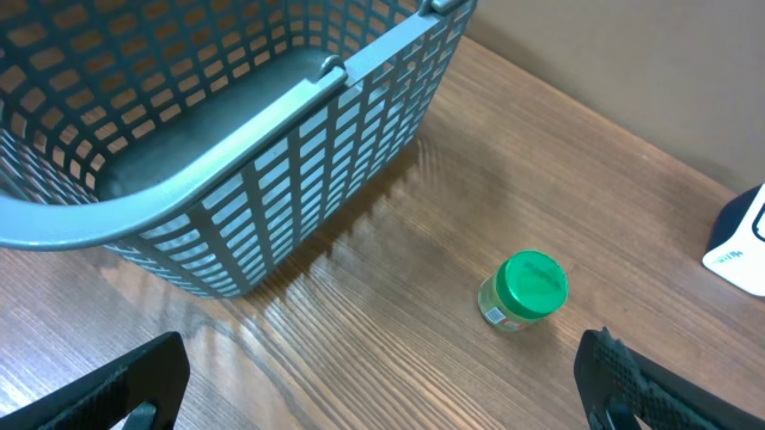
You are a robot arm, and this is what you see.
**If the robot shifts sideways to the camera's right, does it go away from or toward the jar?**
Toward

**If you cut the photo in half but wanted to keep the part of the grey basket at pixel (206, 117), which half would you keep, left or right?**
Left

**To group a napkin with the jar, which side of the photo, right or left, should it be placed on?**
Right

